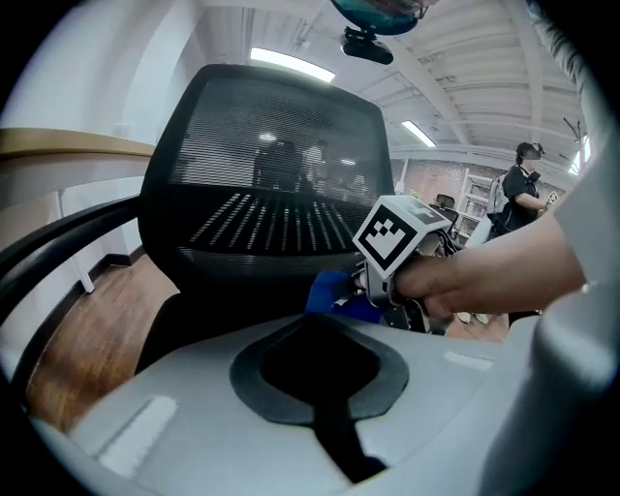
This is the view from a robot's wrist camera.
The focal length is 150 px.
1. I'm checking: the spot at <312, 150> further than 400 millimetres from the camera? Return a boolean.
False
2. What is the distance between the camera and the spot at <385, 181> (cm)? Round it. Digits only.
30
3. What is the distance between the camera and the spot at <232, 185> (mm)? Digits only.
210
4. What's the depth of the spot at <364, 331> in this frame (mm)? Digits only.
76
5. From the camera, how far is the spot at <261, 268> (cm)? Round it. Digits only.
28
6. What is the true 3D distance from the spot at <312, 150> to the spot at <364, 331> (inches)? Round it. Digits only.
12
